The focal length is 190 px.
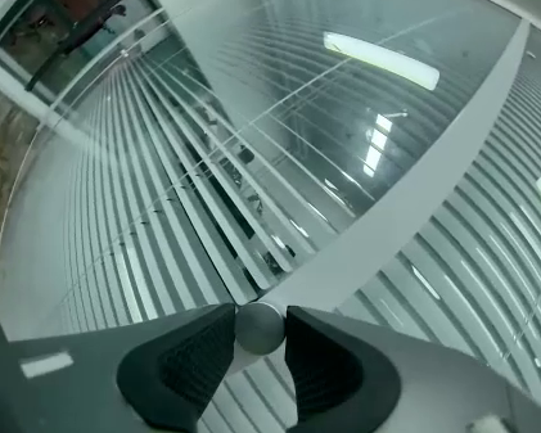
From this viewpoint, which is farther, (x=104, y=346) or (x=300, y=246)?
(x=300, y=246)

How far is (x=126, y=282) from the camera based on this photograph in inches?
7.35

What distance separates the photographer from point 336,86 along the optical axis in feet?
0.653

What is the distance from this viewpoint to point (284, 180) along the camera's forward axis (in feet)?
0.568

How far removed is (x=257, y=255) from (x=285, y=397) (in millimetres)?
109

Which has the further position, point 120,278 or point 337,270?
point 120,278

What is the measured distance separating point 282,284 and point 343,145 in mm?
134

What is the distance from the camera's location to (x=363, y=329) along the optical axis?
0.246ft

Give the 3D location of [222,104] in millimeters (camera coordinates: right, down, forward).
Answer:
(-65, -155, 242)

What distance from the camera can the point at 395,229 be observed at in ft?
0.369

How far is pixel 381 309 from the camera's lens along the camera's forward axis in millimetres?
112

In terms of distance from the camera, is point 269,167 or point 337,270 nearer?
point 337,270

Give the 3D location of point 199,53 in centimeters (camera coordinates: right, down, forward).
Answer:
(-15.5, -36.4, 34.2)

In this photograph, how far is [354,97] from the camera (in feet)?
0.612

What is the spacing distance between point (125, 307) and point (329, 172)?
0.259 m

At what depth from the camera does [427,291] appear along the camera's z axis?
0.107 meters

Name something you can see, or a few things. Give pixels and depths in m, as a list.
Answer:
- small round knob (261,326): 0.112 m

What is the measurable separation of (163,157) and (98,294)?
8.14 inches
